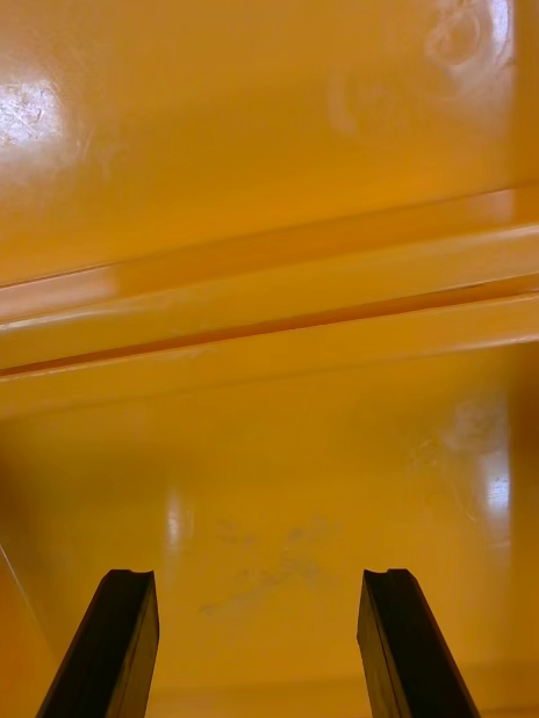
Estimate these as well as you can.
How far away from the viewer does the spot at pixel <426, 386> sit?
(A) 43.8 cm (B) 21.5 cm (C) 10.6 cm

B

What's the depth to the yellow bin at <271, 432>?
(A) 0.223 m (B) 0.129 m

A

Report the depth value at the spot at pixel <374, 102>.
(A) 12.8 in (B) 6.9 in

B

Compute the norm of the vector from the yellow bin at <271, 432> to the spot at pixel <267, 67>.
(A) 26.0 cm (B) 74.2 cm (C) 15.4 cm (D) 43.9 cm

C

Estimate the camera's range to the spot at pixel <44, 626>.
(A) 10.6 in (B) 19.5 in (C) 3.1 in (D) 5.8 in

A

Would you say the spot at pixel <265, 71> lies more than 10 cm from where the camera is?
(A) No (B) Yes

B

